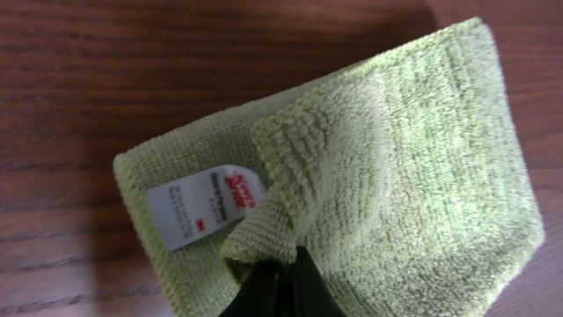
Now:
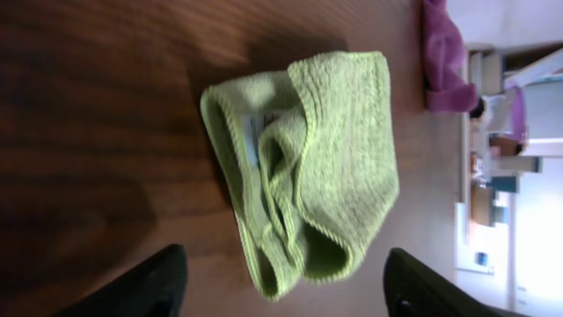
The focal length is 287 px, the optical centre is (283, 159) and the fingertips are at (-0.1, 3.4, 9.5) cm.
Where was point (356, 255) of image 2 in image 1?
out of view
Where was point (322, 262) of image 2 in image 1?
out of view
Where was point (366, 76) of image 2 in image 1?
[426, 76]
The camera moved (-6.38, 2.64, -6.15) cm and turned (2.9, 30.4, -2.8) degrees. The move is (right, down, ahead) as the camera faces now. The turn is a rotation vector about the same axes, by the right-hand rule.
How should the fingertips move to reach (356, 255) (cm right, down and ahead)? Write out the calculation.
Match in image 1: out of view, so can't triangulate
Depth ~ 14.8 cm
Right of the camera = (x - centre x) * depth / focal length = (356 - 283) * 14.8 / 287 = 3.8 cm
Down from the camera = (y - centre y) * depth / focal length = (255 - 159) * 14.8 / 287 = 5.0 cm
Offset = (right, down, depth) - fingertips = (3.8, 5.0, 14.8) - (-0.1, 3.4, 9.5) = (3.9, 1.6, 5.3) cm
Is that point where the fingertips would close? no
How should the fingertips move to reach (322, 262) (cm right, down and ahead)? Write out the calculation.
Match in image 1: out of view, so can't triangulate
Depth ~ 14.7 cm
Right of the camera = (x - centre x) * depth / focal length = (322 - 283) * 14.7 / 287 = 2.0 cm
Down from the camera = (y - centre y) * depth / focal length = (262 - 159) * 14.7 / 287 = 5.3 cm
Offset = (right, down, depth) - fingertips = (2.0, 5.3, 14.7) - (-0.1, 3.4, 9.5) = (2.1, 1.9, 5.2) cm
Is that point where the fingertips would close? no
